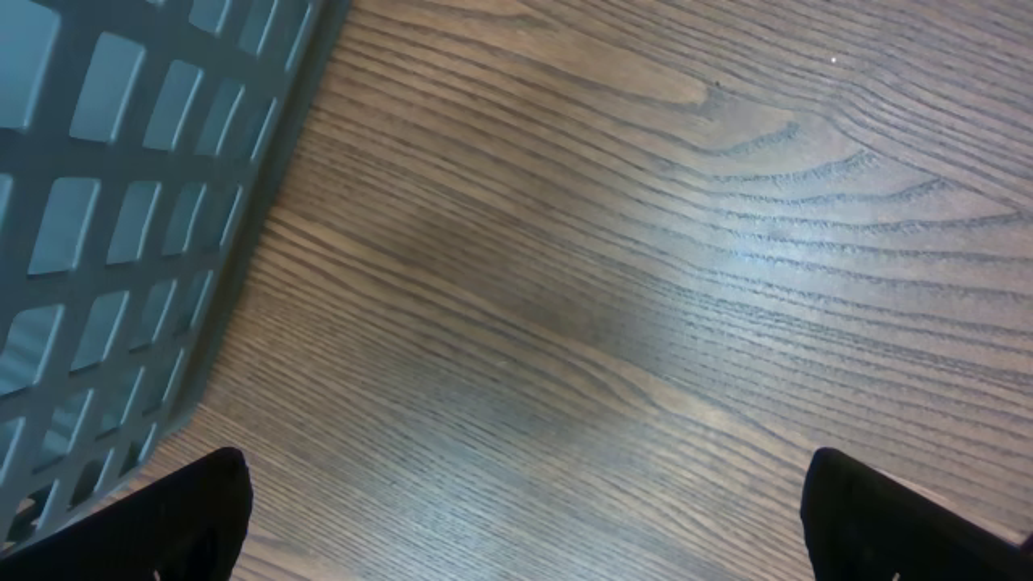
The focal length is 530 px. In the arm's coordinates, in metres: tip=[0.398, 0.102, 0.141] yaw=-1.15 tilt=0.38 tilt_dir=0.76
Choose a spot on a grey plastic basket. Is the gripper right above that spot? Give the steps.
Grey plastic basket: at (158, 87)
Going straight down, the gripper lands at: (558, 335)
Error right in the image ≈ -0.105 m
Error up in the image ≈ 0.083 m
Image right, in the arm's axes = (cos(yaw), sin(yaw)) = (cos(-1.15), sin(-1.15)) = (0.408, -0.913)
Image up, in the arm's axes = (-sin(yaw), cos(yaw)) = (0.913, 0.408)
Move = error right × image right + error up × image up = -0.105 × (0.408, -0.913) + 0.083 × (0.913, 0.408) = (0.033, 0.130) m
Goal = tip + move = (0.398, 0.102) + (0.033, 0.130) = (0.431, 0.232) m
Distance to move = √(0.033² + 0.130²) = 0.134 m
Lined up (within 0.02 m)? 0.134 ≥ 0.02, so no
